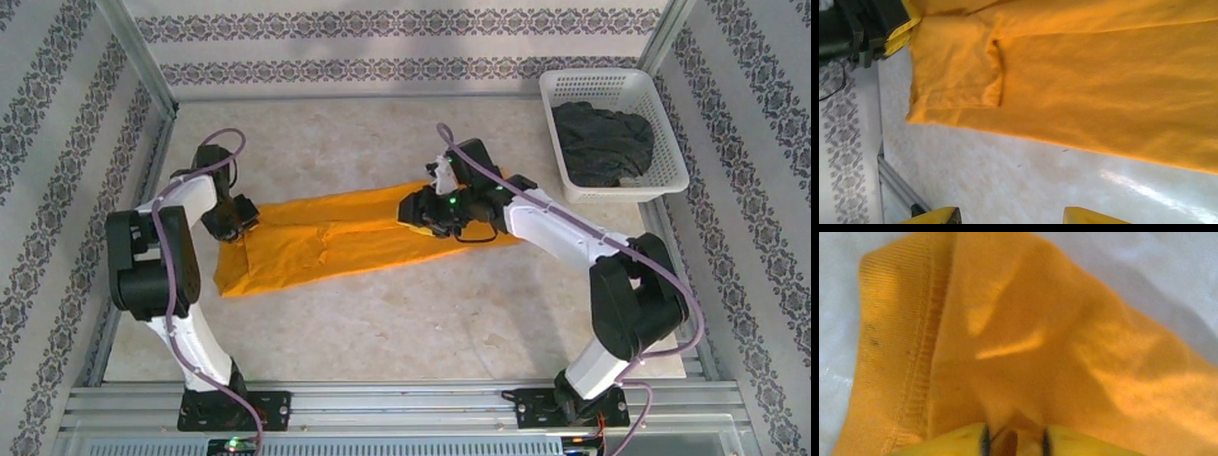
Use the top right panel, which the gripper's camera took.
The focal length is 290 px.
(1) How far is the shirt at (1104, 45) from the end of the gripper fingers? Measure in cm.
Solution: 15.6
